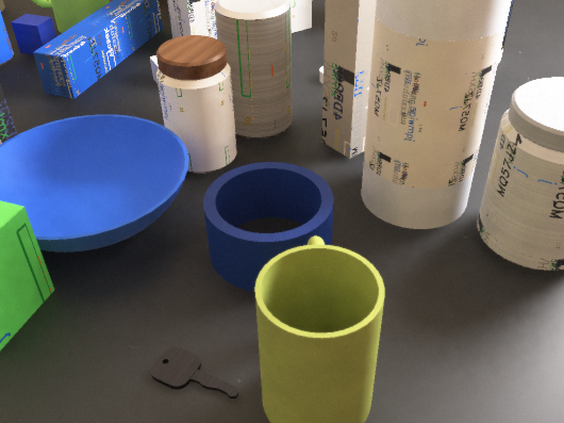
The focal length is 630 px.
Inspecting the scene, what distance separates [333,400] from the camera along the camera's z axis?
32.5 centimetres

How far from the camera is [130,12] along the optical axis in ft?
2.404

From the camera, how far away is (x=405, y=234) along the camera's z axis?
1.609 ft

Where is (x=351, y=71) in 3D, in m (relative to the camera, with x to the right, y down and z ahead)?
(0.058, -0.115, 0.523)

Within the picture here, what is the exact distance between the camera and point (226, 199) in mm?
476

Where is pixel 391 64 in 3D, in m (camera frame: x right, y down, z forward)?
(0.074, -0.099, 0.427)

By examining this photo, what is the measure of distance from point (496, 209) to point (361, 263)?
0.163 m

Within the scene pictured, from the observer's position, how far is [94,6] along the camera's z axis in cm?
78.1

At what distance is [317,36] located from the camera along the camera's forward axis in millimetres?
783

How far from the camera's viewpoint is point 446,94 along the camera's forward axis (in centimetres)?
42.2

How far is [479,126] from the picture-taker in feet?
1.490

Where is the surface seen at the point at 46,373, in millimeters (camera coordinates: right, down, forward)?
(-148, 102, 394)

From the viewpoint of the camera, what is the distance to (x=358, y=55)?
0.513 m

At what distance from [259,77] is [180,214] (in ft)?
0.466
